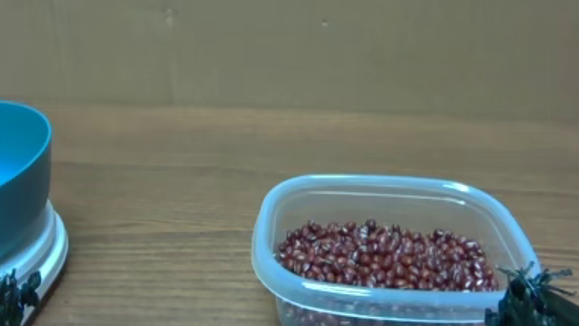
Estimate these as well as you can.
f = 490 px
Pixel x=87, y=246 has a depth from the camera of thirty-nine centimetres.
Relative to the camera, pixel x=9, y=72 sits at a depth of sixty-three centimetres.
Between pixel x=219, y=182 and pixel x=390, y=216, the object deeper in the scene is pixel x=219, y=182.
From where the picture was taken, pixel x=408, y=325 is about twenty-seven centimetres away.
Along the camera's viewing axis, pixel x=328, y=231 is thirty-five centimetres out.
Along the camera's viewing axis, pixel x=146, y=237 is forty centimetres out.
